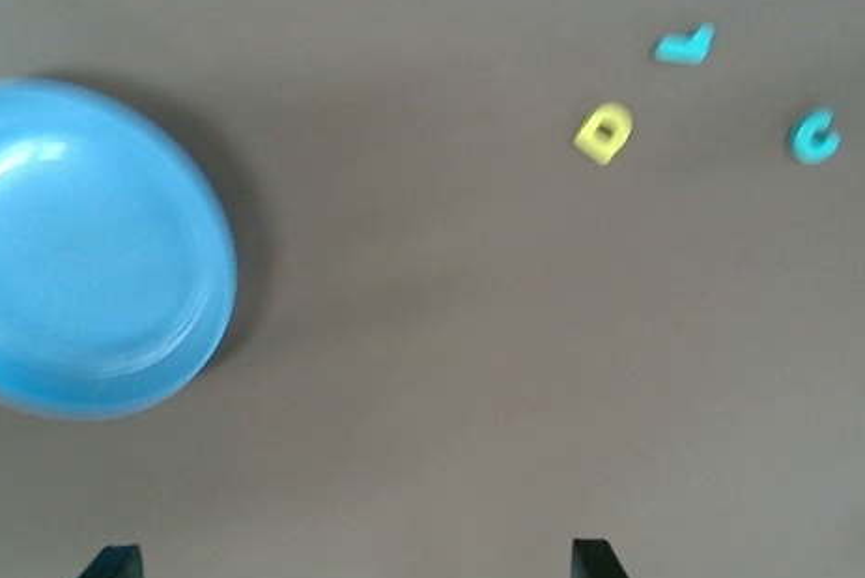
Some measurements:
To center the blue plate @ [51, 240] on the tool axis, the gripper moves 19.5 cm to the left and 6.6 cm up.
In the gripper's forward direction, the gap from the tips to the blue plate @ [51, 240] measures 25.7 cm.
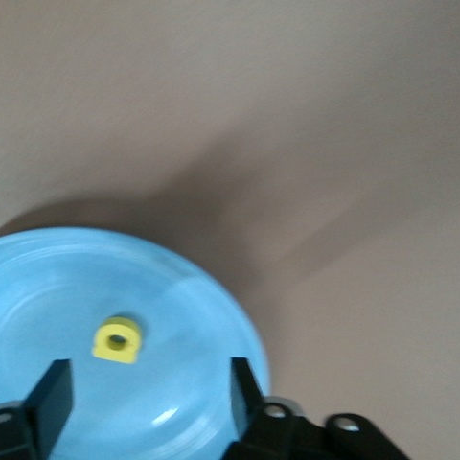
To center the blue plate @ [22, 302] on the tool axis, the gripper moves 7.4 cm to the left and 2.1 cm up.
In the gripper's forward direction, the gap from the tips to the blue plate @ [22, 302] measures 4.1 cm.
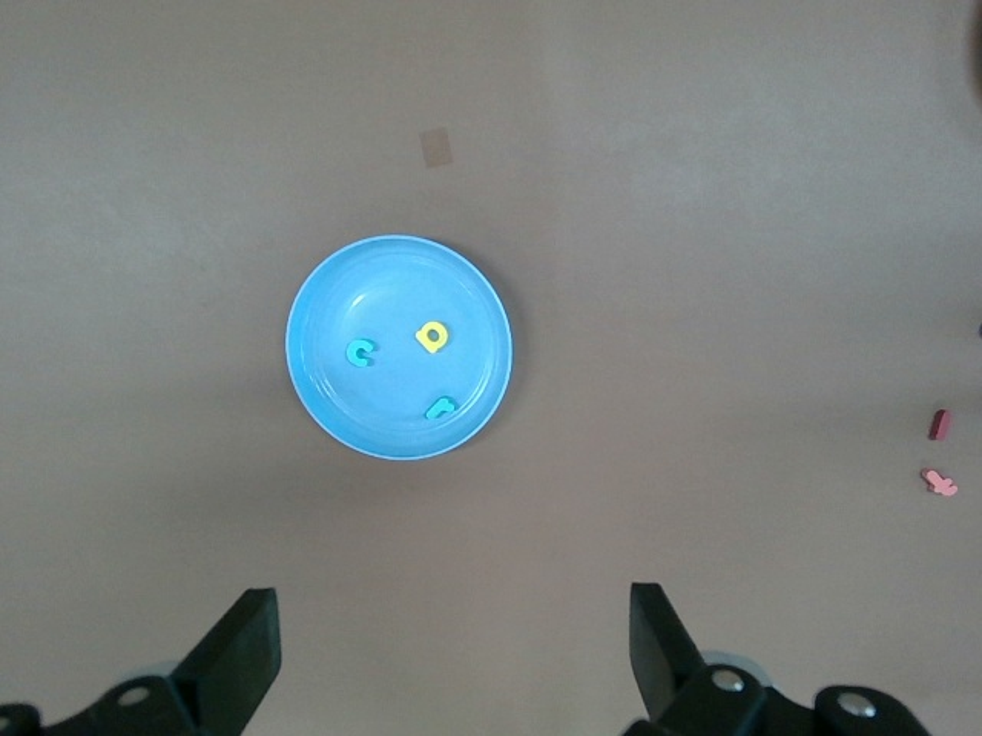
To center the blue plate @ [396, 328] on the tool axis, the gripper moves 7.9 cm to the left and 7.1 cm up.
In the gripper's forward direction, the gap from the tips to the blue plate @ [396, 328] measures 37.5 cm.
